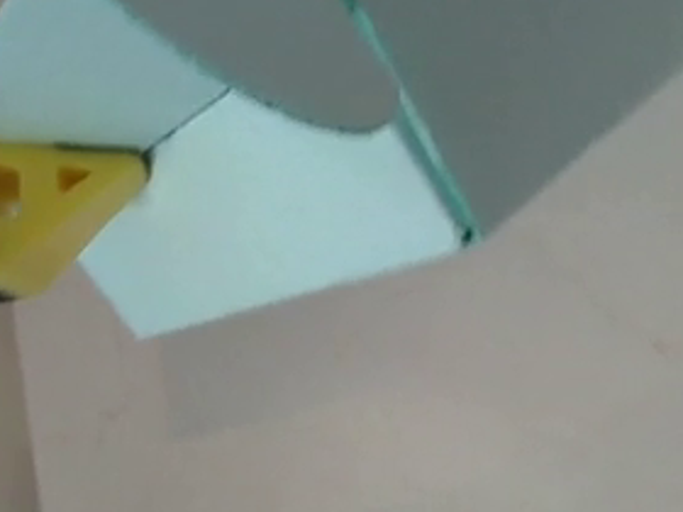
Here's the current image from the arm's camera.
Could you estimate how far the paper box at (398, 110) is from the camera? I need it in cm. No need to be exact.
Roughly 14 cm
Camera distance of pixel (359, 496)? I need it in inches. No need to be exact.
Roughly 14 in
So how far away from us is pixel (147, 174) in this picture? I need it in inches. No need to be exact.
Roughly 8 in
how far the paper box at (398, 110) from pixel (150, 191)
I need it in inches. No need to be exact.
Roughly 3 in
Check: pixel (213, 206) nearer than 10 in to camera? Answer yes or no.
Yes
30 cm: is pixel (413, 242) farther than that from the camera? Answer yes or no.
No
